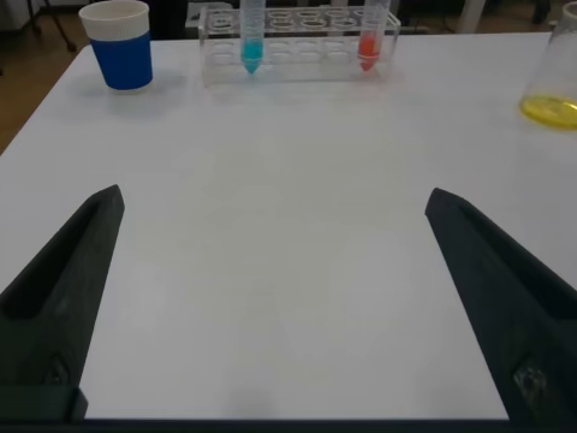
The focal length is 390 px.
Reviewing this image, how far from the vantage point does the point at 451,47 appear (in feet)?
2.003

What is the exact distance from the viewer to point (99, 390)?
0.697ft

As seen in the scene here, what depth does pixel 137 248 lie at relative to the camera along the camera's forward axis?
28.9 cm

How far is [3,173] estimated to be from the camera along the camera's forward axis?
0.340 meters

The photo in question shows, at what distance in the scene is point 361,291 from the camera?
10.89 inches

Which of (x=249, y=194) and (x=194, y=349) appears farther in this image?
(x=249, y=194)

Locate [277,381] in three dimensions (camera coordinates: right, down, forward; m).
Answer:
(-0.007, 0.096, 0.226)

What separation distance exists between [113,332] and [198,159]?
190 mm

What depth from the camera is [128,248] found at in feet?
0.945

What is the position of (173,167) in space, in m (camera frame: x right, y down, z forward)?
(-0.110, -0.047, 0.362)

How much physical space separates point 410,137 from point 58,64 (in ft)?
8.128

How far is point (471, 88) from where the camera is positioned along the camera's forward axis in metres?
0.513

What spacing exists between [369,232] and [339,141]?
130mm

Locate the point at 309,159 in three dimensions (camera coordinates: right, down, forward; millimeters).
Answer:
(19, -56, 385)

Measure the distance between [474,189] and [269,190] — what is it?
0.601 feet

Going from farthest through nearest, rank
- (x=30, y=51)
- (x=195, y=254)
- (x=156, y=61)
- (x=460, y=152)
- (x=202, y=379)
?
(x=30, y=51), (x=156, y=61), (x=460, y=152), (x=195, y=254), (x=202, y=379)

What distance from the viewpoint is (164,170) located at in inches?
14.11

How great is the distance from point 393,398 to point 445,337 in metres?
0.056

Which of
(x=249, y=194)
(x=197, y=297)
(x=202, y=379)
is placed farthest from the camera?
(x=249, y=194)

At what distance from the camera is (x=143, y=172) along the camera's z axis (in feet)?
1.165

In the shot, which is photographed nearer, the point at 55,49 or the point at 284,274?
the point at 284,274

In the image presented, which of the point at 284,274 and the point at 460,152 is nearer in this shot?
the point at 284,274

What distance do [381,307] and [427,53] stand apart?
18.21 inches
